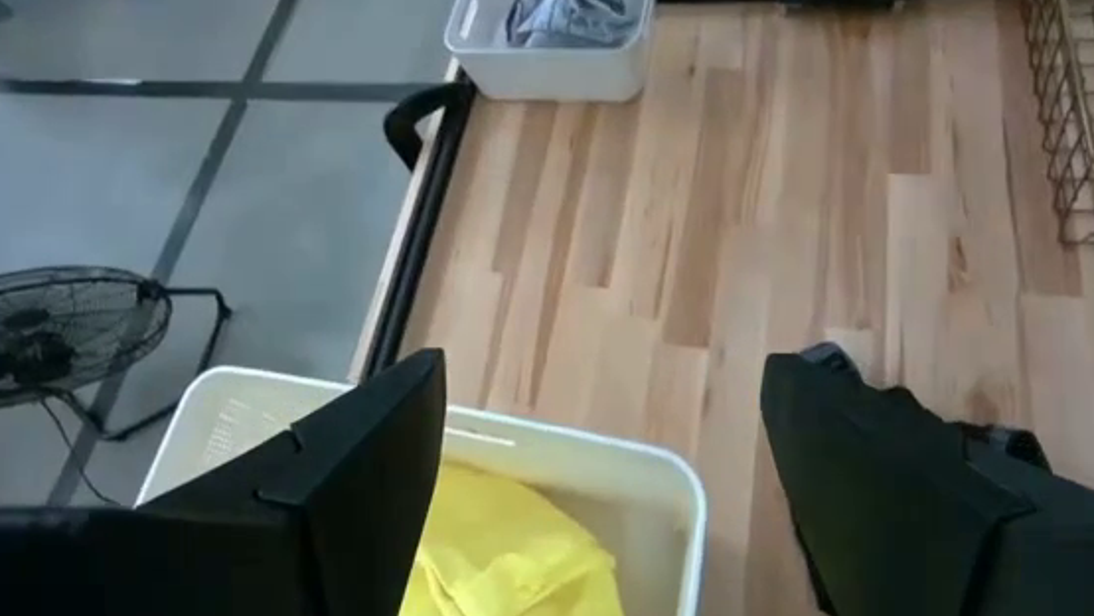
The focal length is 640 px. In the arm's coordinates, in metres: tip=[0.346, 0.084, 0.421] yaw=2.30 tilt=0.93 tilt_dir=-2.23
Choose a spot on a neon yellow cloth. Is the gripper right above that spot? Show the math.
Neon yellow cloth: pixel (514, 569)
Where the gripper would land: (686, 562)
Gap right in the picture ≈ -0.106 m
Gap up in the picture ≈ 0.012 m
Picture right, in the arm's axes = (cos(yaw), sin(yaw)) = (cos(2.30), sin(2.30)) = (-0.666, 0.746)
Picture up, in the arm's axes = (-sin(yaw), cos(yaw)) = (-0.746, -0.666)
Move = gap right * picture right + gap up * picture up = -0.106 * (-0.666, 0.746) + 0.012 * (-0.746, -0.666) = (0.062, -0.087) m
Target = tip + move = (0.346, 0.084) + (0.062, -0.087) = (0.408, -0.003) m
Distance to move = sqrt(0.062^2 + (-0.087)^2) = 0.107 m
Lined up (within 0.02 m)? 0.107 >= 0.02, so no
